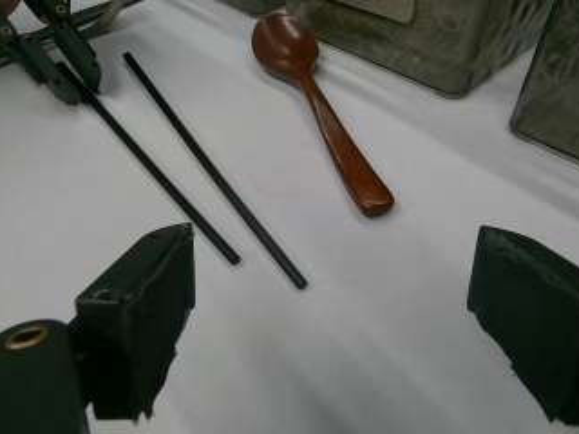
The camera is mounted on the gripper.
[request] From the camera, how far is the point at (480, 136)?
[reply] 19.5 centimeters
[request] Would you say the brown wooden spoon at (326, 109) lies more than 35 centimeters from where the camera is?
[reply] no
[request] Let me know whether the point at (348, 286) is farther from the camera than 8 centimeters.
[reply] yes
[request] Taking the point at (574, 355) as the closer one, how much farther is the point at (360, 219)?
[reply] 10.6 centimeters
[request] which is nearer, the point at (460, 47) or the point at (160, 85)
[reply] the point at (460, 47)
[request] What's the depth of the point at (451, 114) in this frame?
[reply] 20.9 centimeters
